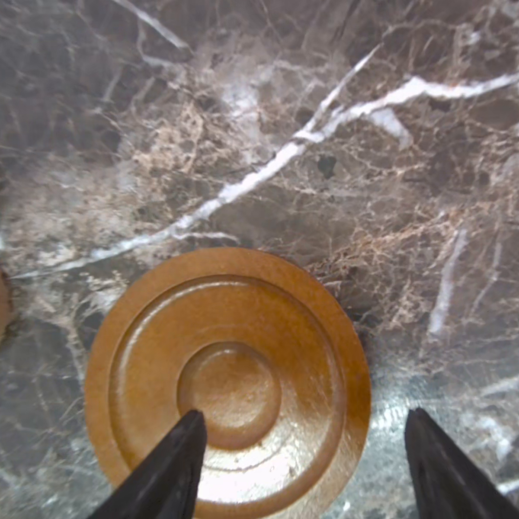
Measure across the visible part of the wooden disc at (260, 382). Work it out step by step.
Physical size ≈ 10.8 cm
Opposite edges: (85, 385), (369, 381)
Size in the image = √((369 − 85)² + (385 − 381)²) = 284 px
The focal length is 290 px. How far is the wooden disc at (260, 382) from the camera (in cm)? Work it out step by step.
Depth = focal length × physical size ÷ size in the image = 290 × 10.8 ÷ 284 = 11.0 cm
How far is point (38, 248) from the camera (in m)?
0.118
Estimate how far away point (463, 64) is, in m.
0.118
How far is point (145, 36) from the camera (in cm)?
11.6
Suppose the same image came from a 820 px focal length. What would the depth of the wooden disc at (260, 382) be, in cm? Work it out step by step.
Depth = focal length × physical size ÷ size in the image = 820 × 10.8 ÷ 284 = 31.2 cm
